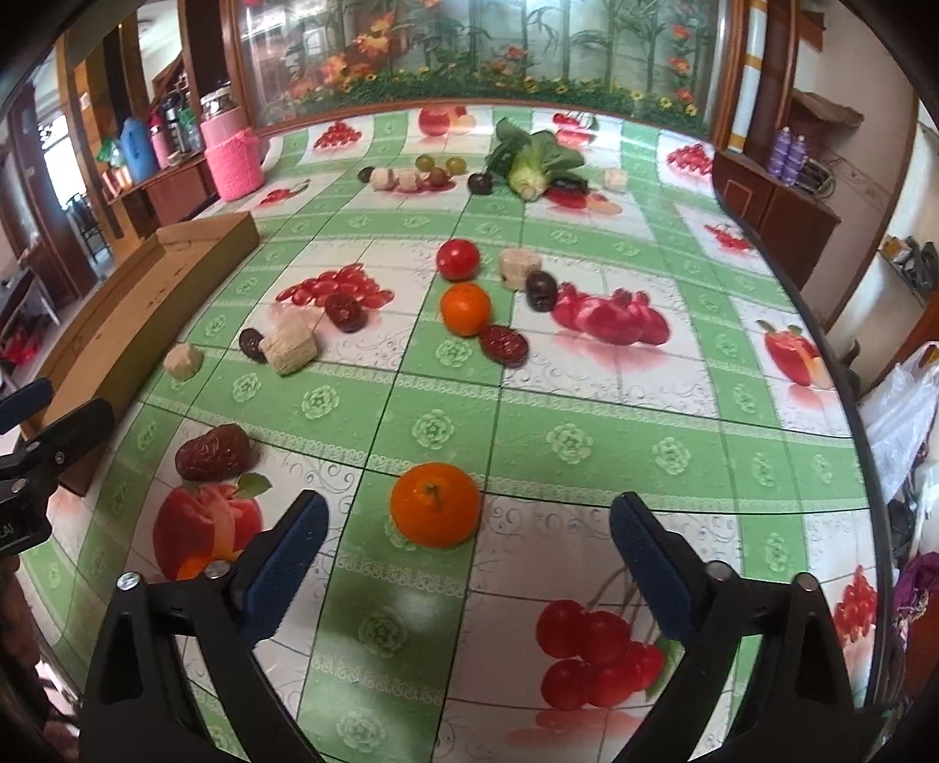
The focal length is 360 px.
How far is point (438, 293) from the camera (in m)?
0.238
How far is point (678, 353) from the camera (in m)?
0.207
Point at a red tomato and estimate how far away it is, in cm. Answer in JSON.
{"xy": [458, 255], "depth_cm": 22.7}
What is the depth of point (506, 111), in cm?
41.1
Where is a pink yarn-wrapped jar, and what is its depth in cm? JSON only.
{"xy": [236, 171], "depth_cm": 37.1}
